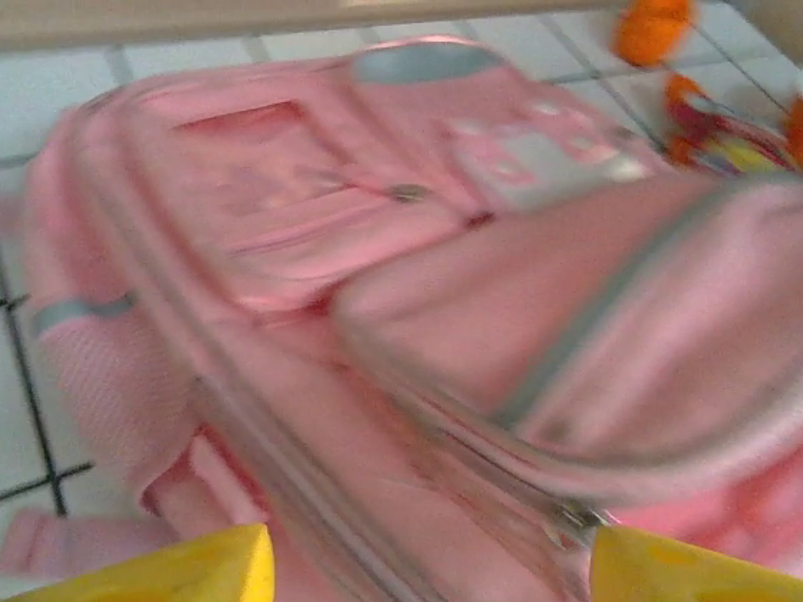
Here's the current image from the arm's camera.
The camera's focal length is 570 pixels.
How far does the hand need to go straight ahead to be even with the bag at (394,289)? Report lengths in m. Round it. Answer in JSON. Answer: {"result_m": 0.11}
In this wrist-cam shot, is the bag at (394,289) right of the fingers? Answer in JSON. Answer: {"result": false}
